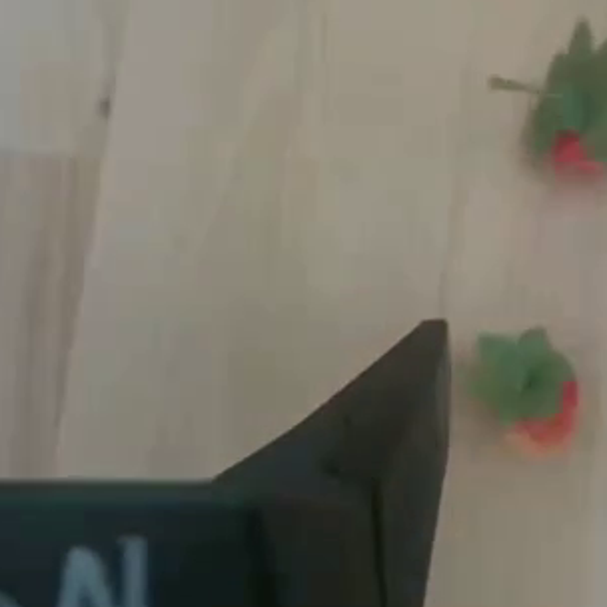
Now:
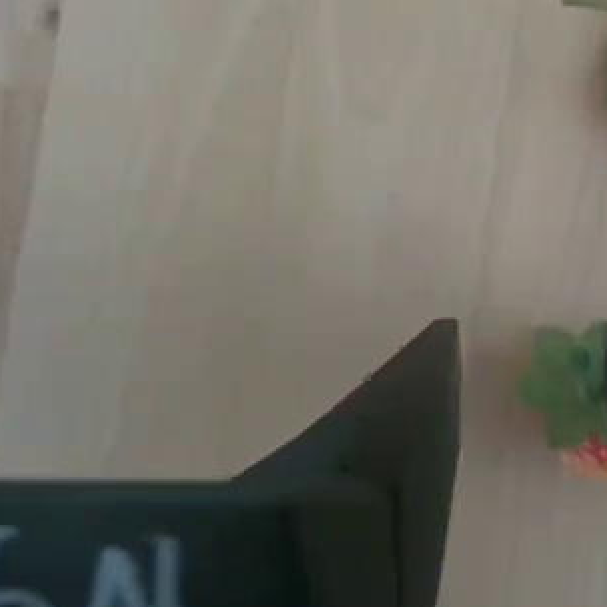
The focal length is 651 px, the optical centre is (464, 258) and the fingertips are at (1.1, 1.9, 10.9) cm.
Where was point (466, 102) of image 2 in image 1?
[425, 166]
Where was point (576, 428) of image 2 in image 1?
[513, 411]
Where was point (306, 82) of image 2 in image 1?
[301, 155]
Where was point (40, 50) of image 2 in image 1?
[97, 132]
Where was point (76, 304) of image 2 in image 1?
[127, 327]
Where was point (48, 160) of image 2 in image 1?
[104, 215]
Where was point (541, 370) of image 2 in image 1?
[491, 366]
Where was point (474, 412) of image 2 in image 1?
[456, 405]
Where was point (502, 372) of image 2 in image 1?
[460, 369]
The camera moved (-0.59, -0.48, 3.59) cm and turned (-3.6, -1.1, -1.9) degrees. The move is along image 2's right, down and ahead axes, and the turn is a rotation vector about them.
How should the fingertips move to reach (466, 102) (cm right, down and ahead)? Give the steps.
In image 1: (425, 166)
Lens distortion: small
Without the rotation = (425, 166) rotated by (3.6, 1.1, 1.9) degrees = (441, 123)
Shift in x = 441 − 466 = -25 px
Pixels from centre = 441 − 464 = -23 px
Depth = (focal length × move right − pixels from centre × move ahead) ÷ shift = (651 × (-0.59) − (-23) × 3.59) ÷ (-25) = (-384.09 − (-82.57)) ÷ (-25) = -301.52 ÷ (-25) = 12.1 cm
Right of the camera = (x − centre x) × depth ÷ focal length = (466 − 464) × 12.1 ÷ 651 = 0.0 cm
Down from the camera = (y − centre y) × depth ÷ focal length = (102 − 258) × 12.1 ÷ 651 = -2.9 cm
Offset = (right, down, depth) − fingertips = (0.0, -2.9, 12.1) − (1.1, 1.9, 10.9) = (-1.1, -4.8, 1.2) cm
Between the fingers? no
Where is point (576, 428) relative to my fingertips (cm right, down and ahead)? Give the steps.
In image 1: (513, 411)
Lens distortion: small
Without the rotation = (513, 411) rotated by (3.6, 1.1, 1.9) degrees = (521, 370)
Shift in y = 370 − 428 = -58 px
Pixels from centre = 370 − 258 = 112 px
Depth = (focal length × move down − pixels from centre × move ahead) ÷ shift = (651 × (-0.48) − 112 × 3.59) ÷ (-58) = (-312.48 − 402.08) ÷ (-58) = -714.56 ÷ (-58) = 12.3 cm
Right of the camera = (x − centre x) × depth ÷ focal length = (576 − 464) × 12.3 ÷ 651 = 2.1 cm
Down from the camera = (y − centre y) × depth ÷ focal length = (428 − 258) × 12.3 ÷ 651 = 3.2 cm
Offset = (right, down, depth) − fingertips = (2.1, 3.2, 12.3) − (1.1, 1.9, 10.9) = (1.0, 1.3, 1.4) cm
Between the fingers? maybe
